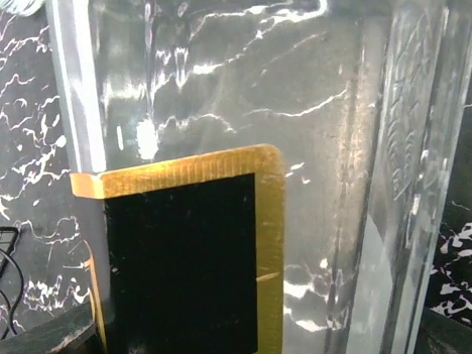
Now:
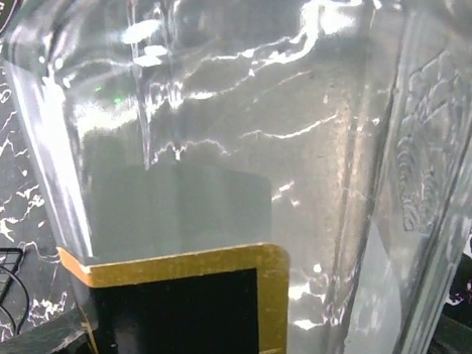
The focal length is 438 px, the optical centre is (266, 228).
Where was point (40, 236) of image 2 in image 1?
[35, 215]
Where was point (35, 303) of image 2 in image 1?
[31, 284]
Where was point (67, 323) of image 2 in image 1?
on the gripper
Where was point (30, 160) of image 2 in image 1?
[25, 134]
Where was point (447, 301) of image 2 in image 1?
out of view
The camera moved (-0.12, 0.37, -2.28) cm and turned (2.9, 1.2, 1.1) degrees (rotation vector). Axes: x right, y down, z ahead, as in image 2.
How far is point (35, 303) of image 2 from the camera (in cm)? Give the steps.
Same point in image 1: (31, 284)
Lens distortion: small
With the camera's turn undone = (31, 284) rotated by (-2.9, -1.2, -1.1) degrees = (18, 312)
Shift in x = 18 - 35 = -17 px
Pixels from centre = 18 - 266 = -248 px
Depth = (focal length * move right - pixels from centre * move ahead) / shift = (438 * (-0.12) - (-248) * (-2.28)) / (-17) = (-52.56 - 565.44) / (-17) = -618 / (-17) = 36.4 cm
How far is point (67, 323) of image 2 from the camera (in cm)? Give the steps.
Same point in image 1: it moves with the camera, so can't triangulate
Depth ≈ 9.9 cm
